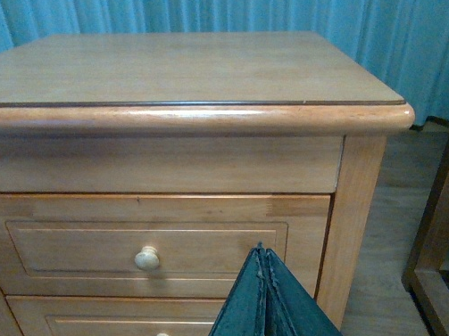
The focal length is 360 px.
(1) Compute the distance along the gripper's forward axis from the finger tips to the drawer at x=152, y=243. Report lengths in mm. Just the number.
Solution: 212
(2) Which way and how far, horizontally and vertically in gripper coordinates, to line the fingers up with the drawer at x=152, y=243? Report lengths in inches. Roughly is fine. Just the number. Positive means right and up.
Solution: [-3, -7]
